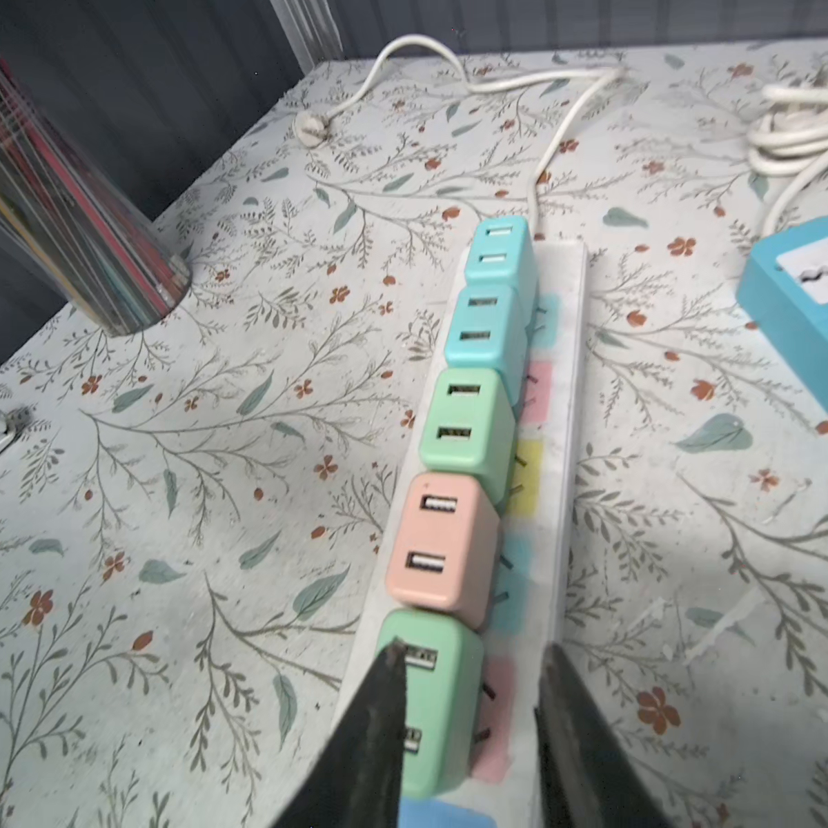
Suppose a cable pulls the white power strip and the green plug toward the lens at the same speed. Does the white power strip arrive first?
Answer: No.
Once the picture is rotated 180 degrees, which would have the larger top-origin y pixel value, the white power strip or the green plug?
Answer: The white power strip.
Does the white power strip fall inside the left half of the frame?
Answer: No.
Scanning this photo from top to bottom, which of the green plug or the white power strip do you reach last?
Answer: The green plug.
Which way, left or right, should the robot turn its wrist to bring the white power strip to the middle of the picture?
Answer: Right.
